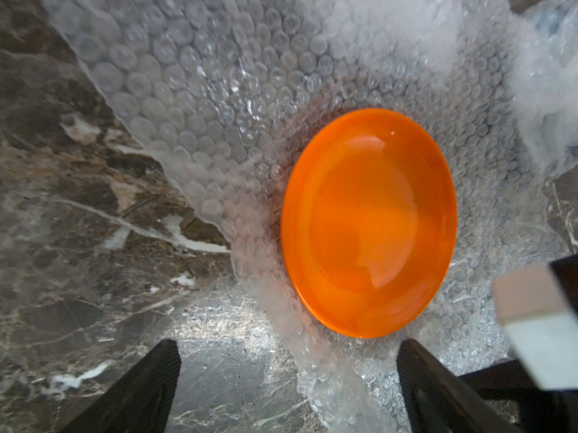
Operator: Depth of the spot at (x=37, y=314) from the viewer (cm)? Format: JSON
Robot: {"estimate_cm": 12}
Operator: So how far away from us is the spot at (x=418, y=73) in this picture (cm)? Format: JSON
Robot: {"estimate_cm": 17}
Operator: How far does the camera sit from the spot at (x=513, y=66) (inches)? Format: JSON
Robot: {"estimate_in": 8}
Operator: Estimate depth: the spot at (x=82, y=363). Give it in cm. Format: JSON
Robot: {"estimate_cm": 13}
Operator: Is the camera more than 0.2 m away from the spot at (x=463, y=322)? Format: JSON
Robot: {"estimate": true}
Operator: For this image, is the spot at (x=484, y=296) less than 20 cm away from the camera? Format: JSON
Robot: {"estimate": false}
